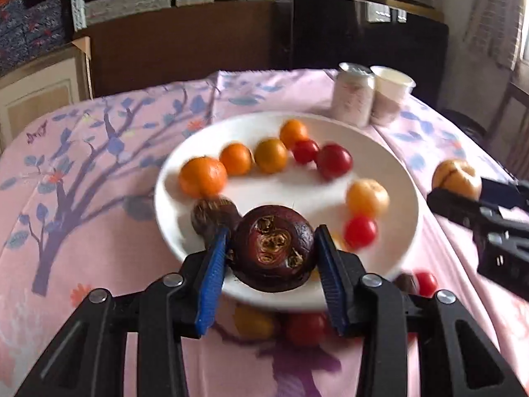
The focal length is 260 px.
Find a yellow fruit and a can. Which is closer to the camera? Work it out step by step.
Yellow fruit: at (271, 155), depth ~ 26.6 cm
Can: at (354, 82), depth ~ 33.7 cm
Compare the depths: 26.6 < 33.7
Closer: yellow fruit
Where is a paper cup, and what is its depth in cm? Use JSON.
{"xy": [394, 85], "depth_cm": 33.9}
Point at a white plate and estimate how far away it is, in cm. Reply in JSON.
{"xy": [299, 189], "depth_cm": 26.8}
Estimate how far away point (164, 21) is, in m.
0.836
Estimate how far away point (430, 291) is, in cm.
15.8
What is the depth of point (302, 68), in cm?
103.2
